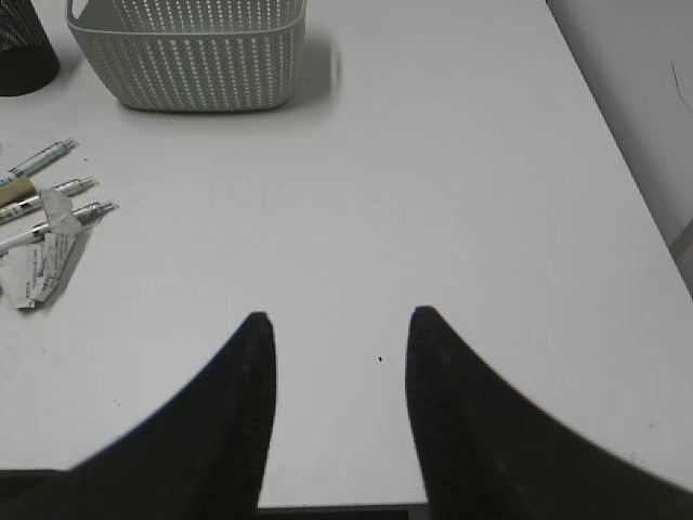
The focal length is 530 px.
> What's the fingertip-to-target distance if the target is the waste paper at pixel [42, 260] (centimetres)? Tell me briefly.
Roughly 36.3 cm.
